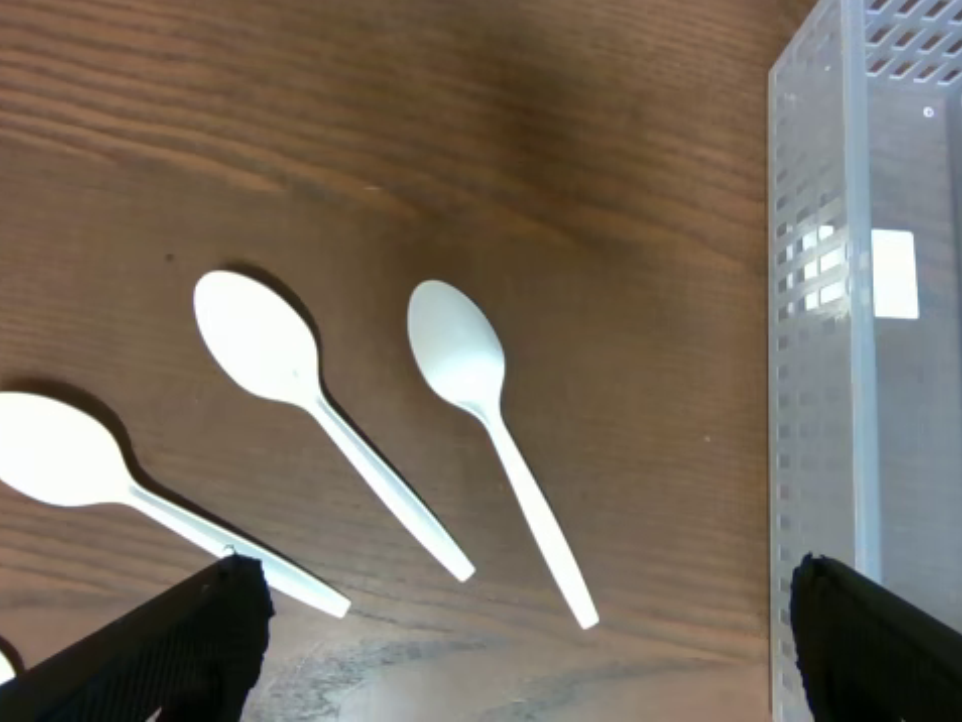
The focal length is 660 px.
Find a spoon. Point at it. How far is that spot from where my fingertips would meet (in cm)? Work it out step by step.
Where the fingertips would meet: at (516, 592), depth ≈ 9.5 cm
Spoon: at (452, 335), depth ≈ 29.4 cm
Ahead = object depth - fingertip depth = 29.4 - 9.5 = 19.9 cm
Right of the fingertips ≈ -3.0 cm
Down from the fingertips ≈ -4.5 cm
Total distance = √(ahead² + right² + down²) = √(19.9² + (-3.0)² + (-4.5)²) = 20.6 cm
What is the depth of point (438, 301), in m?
0.299
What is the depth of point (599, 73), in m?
0.327
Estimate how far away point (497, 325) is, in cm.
30.2
